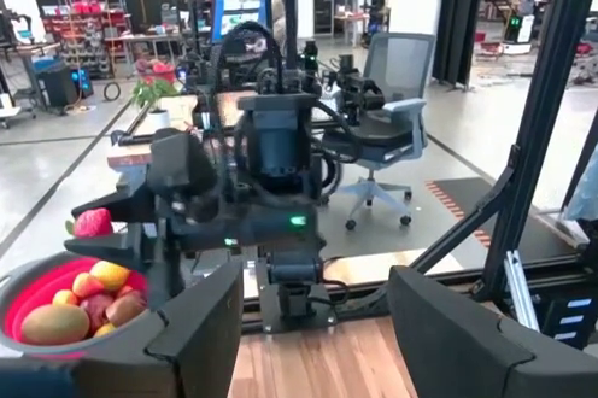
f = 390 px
- If I wanted my jaws lined up with the red toy strawberry at [93, 224], how far would I slide sideways?
- Left: 176 millimeters.
- Approach-axis distance from fingertips to the red toy strawberry at [93, 224], please.
- 217 millimeters.
